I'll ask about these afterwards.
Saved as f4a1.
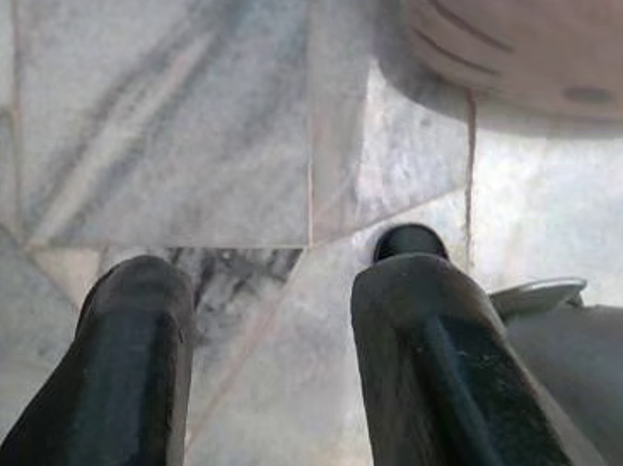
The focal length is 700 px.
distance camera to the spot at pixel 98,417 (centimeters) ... 6.0
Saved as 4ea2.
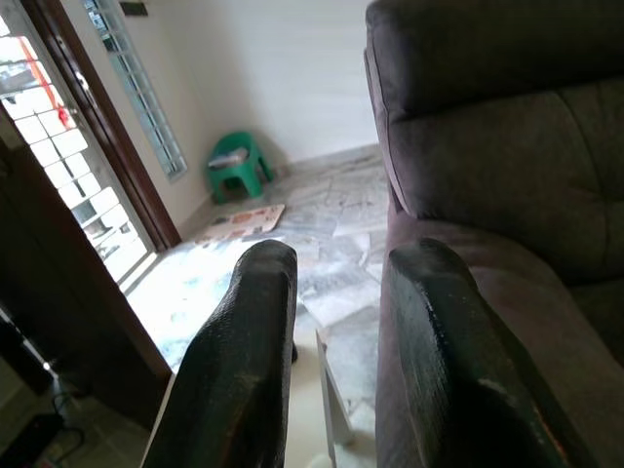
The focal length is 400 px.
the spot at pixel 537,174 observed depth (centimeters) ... 62.9
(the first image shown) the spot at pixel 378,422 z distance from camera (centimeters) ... 9.1
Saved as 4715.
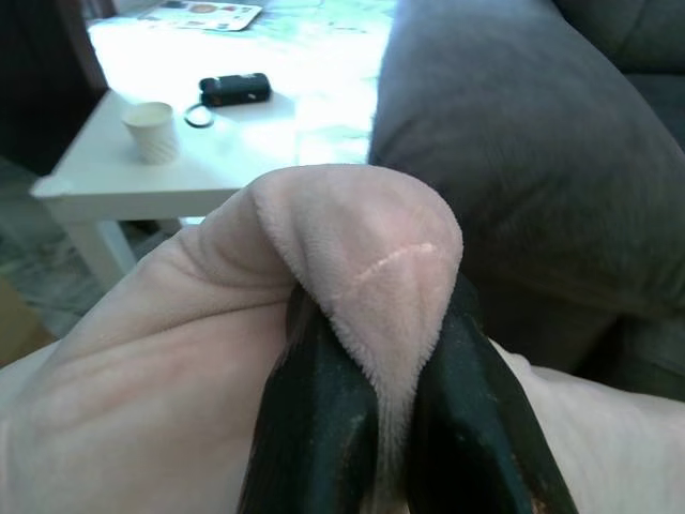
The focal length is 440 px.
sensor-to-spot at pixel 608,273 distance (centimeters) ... 27.6
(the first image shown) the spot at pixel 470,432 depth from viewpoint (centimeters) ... 6.2
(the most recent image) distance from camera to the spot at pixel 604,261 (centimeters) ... 27.1
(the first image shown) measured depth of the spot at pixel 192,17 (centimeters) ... 64.6
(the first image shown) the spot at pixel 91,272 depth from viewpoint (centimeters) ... 65.7
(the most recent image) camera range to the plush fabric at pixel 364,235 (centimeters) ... 6.2
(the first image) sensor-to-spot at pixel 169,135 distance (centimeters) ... 64.9
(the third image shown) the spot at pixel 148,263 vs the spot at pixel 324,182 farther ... spot at pixel 148,263
